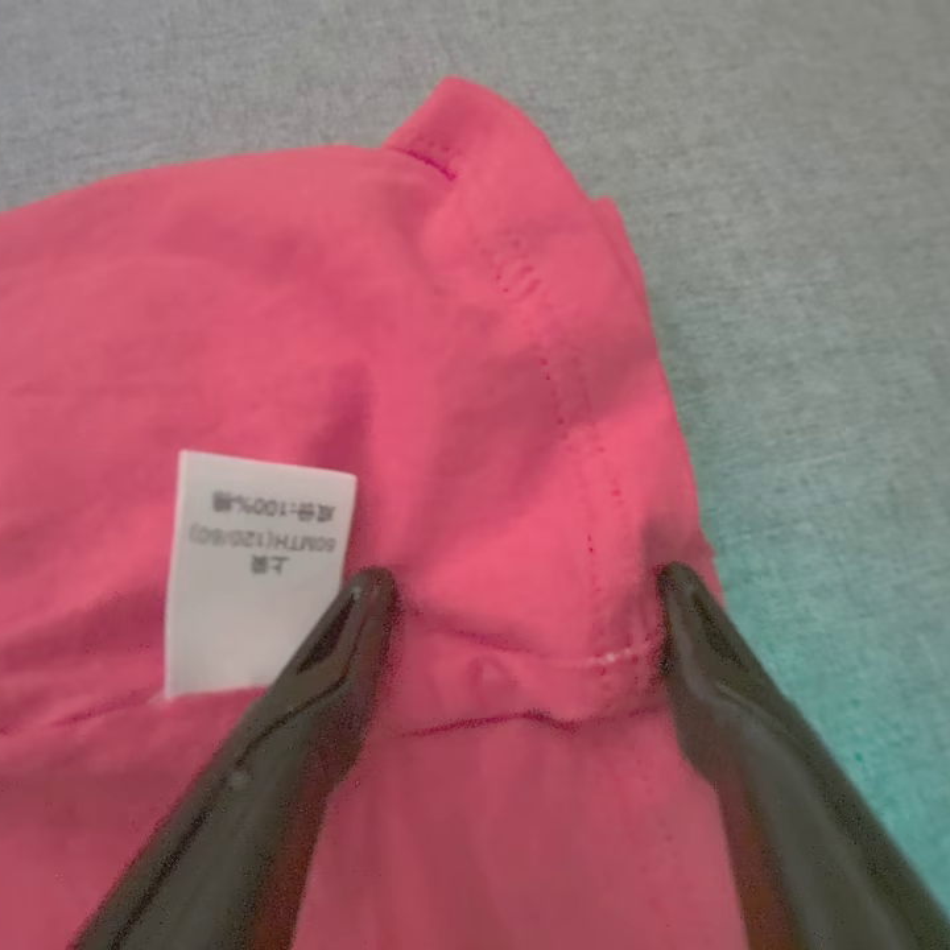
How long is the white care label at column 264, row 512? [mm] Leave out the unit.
32

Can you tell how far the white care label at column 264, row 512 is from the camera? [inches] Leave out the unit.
3.6

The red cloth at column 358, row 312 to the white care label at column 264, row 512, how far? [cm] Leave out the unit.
3.6

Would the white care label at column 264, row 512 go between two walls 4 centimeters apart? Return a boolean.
true

